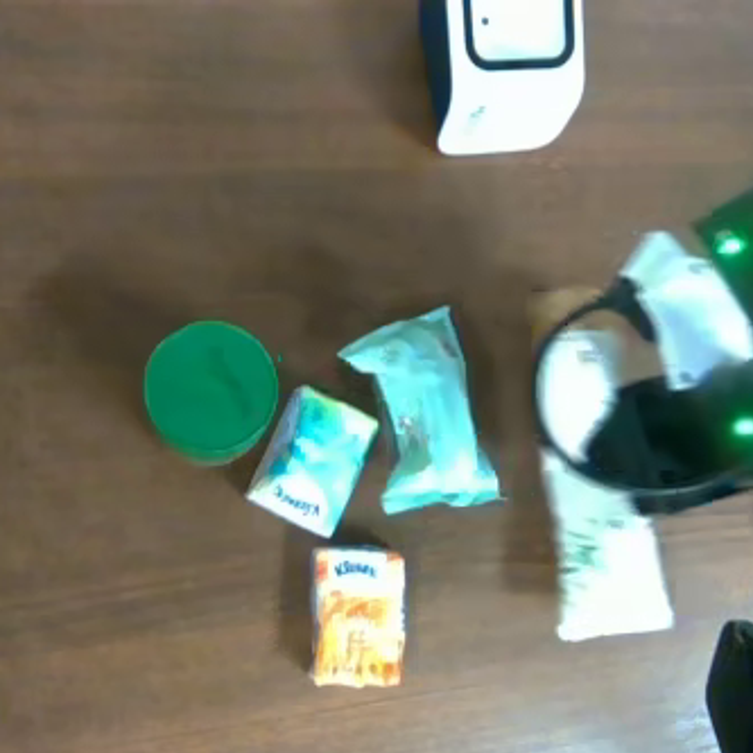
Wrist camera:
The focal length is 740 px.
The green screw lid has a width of 6.3 cm.
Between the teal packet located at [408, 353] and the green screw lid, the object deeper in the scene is the teal packet.
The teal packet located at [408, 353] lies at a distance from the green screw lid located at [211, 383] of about 12.1 cm.
